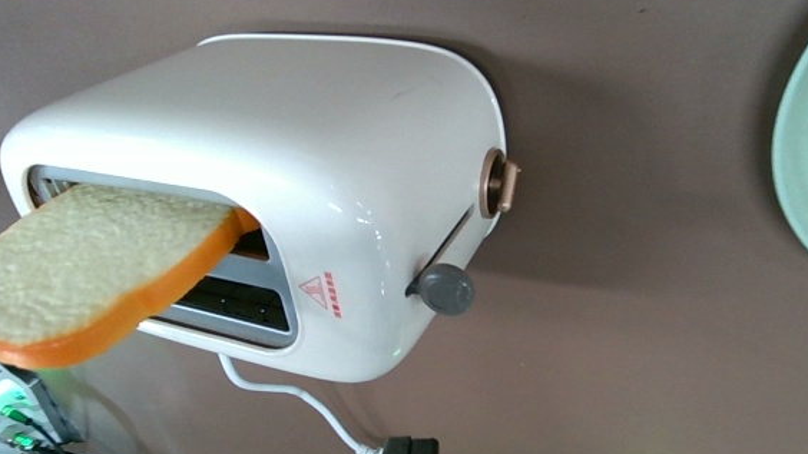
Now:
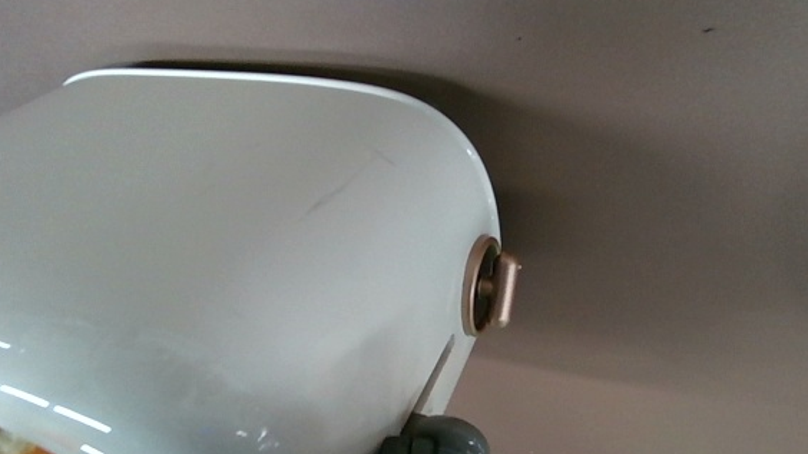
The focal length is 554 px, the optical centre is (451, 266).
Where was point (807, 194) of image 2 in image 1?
[710, 124]
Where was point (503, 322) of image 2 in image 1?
[506, 208]
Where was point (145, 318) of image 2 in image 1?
[304, 138]
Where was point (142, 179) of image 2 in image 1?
[284, 83]
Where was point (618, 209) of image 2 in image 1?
[588, 140]
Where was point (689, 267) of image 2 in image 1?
[638, 183]
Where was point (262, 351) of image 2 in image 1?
[369, 161]
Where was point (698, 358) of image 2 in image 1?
[647, 261]
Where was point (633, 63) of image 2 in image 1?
[597, 33]
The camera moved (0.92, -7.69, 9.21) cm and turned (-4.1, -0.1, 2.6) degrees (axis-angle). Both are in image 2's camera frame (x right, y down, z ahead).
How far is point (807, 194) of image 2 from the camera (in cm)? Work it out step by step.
Match in image 1: (710, 124)
Lens distortion: small
Corrected for the turn = (710, 124) rotated by (4.1, 0.1, -2.6) degrees = (709, 69)
Disparity in y = 69 - 194 = -125 px
Pixels from centre = 69 - 266 = -197 px
Depth = (focal length × move down - pixels from centre × move ahead) / disparity = (554 × (-7.69) - (-197) × 9.21) / (-125) = (-4260.26 - (-1814.37)) / (-125) = -2445.89 / (-125) = 19.6 cm
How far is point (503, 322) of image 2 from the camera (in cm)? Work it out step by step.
Match in image 1: (506, 208)
Lens distortion: small
Corrected for the turn = (506, 208) rotated by (4.1, 0.1, -2.6) degrees = (504, 165)
Disparity in y = 165 - 322 = -157 px
Pixels from centre = 165 - 266 = -101 px
Depth = (focal length × move down - pixels from centre × move ahead) / disparity = (554 × (-7.69) - (-101) × 9.21) / (-157) = (-4260.26 - (-930.21)) / (-157) = -3330.05 / (-157) = 21.2 cm
